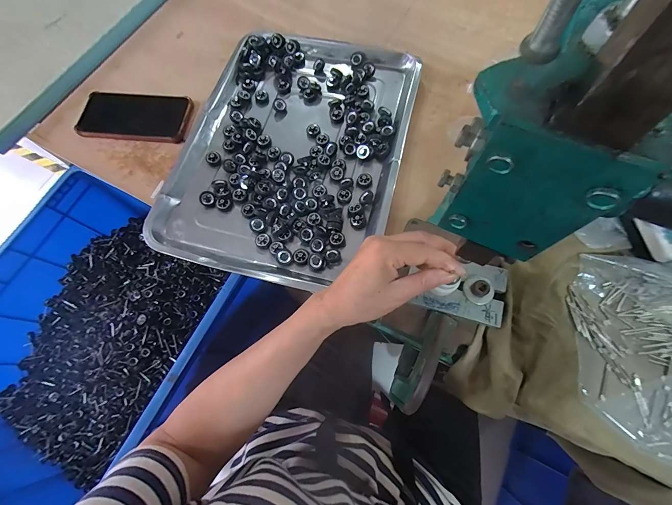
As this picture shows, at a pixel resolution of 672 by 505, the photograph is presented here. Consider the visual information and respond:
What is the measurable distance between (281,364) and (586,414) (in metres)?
0.299

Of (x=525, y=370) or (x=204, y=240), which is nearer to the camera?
(x=525, y=370)

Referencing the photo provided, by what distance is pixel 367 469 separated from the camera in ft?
1.136

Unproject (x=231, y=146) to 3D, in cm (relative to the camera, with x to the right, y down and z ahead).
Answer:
(-14.6, -14.7, 43.2)

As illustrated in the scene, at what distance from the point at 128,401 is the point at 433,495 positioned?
0.593 metres

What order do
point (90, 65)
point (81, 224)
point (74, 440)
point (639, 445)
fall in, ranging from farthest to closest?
point (81, 224), point (74, 440), point (90, 65), point (639, 445)

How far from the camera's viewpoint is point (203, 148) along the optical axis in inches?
16.82

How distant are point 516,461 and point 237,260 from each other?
1025mm

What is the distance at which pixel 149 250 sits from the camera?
77.1cm

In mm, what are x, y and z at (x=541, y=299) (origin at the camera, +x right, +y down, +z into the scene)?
(224, 51, 339)

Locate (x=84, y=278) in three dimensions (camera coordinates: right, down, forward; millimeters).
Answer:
(-590, 62, 727)

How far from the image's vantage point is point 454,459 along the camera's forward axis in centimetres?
45.0

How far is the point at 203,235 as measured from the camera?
1.291 ft

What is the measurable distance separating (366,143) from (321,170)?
0.228ft

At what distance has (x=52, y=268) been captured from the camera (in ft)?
2.344

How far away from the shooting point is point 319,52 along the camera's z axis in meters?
0.489

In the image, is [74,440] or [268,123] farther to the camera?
[74,440]

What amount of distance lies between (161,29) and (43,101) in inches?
8.56

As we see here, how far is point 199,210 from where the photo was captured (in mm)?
403

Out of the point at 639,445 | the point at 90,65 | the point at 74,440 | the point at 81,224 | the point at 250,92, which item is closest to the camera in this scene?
the point at 639,445

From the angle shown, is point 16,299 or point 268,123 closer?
point 268,123

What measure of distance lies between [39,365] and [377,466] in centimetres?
84.1

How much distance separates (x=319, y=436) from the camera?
1.228 feet
